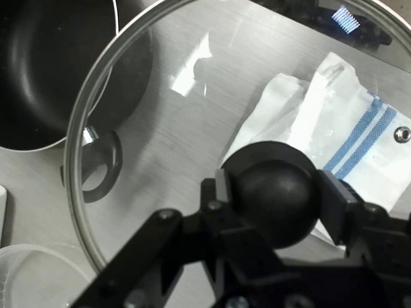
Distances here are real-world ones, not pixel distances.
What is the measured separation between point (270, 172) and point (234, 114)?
0.234 metres

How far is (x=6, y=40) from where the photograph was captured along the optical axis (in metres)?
0.448

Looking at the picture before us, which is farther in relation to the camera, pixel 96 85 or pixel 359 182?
pixel 359 182

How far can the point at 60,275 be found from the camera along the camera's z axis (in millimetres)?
480

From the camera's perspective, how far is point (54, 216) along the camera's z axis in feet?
1.573

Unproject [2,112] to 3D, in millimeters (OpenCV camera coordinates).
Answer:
(-264, -54, 415)

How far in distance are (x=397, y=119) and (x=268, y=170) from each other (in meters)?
0.228

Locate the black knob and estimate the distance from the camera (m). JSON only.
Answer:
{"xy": [275, 205], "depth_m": 0.152}

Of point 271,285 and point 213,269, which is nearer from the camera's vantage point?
point 271,285

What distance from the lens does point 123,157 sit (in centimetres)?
43.5

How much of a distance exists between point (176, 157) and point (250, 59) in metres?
0.153

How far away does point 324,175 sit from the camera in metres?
0.158

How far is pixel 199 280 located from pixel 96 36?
1.159ft

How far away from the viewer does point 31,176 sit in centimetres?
48.8

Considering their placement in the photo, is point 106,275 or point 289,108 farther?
point 289,108

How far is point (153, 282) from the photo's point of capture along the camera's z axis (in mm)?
94

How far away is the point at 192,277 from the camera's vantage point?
16.31 inches

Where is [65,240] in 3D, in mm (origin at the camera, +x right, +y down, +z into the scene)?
(-211, 130, 476)
